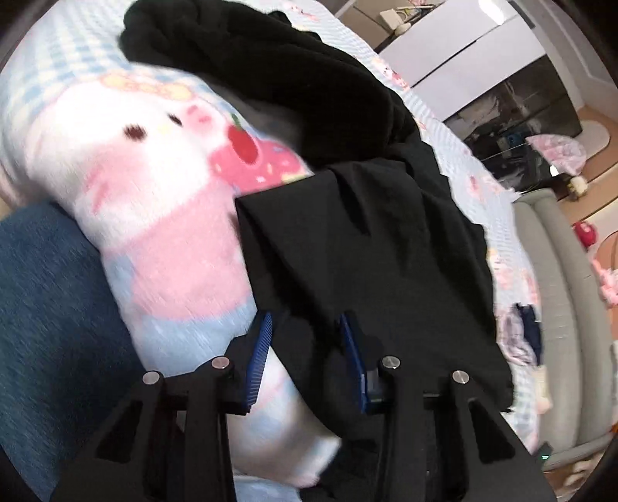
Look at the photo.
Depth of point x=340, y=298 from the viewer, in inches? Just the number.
5.0

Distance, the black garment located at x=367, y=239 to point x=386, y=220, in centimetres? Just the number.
2.4

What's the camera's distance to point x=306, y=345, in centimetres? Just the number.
11.0

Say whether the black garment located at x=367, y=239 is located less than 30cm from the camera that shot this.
yes

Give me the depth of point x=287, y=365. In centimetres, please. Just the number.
10.4

